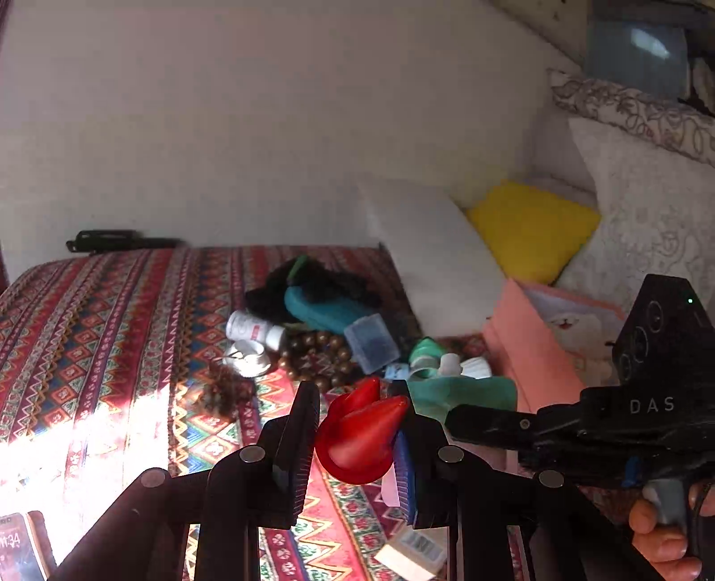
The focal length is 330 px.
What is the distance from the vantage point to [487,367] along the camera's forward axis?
419 millimetres

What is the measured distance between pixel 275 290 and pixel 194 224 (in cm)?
41.9

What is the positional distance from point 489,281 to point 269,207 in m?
0.543

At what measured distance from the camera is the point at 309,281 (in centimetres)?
45.0

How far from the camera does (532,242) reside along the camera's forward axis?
0.752 metres

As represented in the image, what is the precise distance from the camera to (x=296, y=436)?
0.254 feet

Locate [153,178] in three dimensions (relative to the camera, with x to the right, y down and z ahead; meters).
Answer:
(-0.468, -0.290, 0.638)

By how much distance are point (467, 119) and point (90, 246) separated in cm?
104.8

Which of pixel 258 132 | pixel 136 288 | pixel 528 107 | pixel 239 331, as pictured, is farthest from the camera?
pixel 528 107

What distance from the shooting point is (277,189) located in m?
0.761

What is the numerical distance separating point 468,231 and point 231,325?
2.056ft

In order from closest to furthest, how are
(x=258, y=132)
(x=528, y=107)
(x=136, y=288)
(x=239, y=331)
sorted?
(x=239, y=331) → (x=136, y=288) → (x=258, y=132) → (x=528, y=107)

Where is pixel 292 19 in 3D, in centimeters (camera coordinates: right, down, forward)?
(-14.0, -63.8, 53.9)

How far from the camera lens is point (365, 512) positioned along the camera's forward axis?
275 millimetres

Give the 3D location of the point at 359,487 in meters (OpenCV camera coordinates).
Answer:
(0.004, 0.183, 0.299)

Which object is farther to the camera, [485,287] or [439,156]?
[439,156]

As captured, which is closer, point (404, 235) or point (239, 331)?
point (239, 331)

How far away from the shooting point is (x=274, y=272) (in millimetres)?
485

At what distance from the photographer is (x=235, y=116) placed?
2.082 ft

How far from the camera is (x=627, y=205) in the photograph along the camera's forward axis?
57.7 centimetres

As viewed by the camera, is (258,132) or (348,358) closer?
(348,358)

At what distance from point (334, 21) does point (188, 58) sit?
340 millimetres

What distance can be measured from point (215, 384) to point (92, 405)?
164 mm
